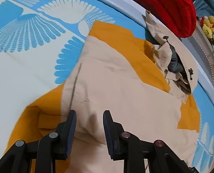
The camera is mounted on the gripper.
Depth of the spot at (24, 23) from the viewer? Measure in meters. 0.188m
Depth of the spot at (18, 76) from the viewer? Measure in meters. 0.161m
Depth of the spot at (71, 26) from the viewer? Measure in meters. 0.242m
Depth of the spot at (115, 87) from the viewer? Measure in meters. 0.212m
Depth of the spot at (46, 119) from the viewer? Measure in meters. 0.153m
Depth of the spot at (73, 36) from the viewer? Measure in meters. 0.236m
